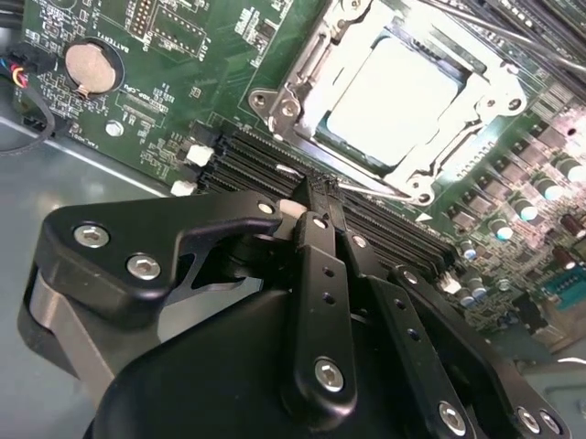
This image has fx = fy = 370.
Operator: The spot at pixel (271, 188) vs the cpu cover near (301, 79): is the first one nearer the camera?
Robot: no
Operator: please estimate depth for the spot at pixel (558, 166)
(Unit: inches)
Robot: The spot at pixel (558, 166) sits about 6.6 inches away.
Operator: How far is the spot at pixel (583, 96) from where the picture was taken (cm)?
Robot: I'd estimate 14.9 centimetres.
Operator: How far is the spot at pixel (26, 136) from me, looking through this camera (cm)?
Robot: 16.0 centimetres.
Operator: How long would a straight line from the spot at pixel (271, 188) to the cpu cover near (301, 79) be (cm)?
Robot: The distance is about 5.6 centimetres.
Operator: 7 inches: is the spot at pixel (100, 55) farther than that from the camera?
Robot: no
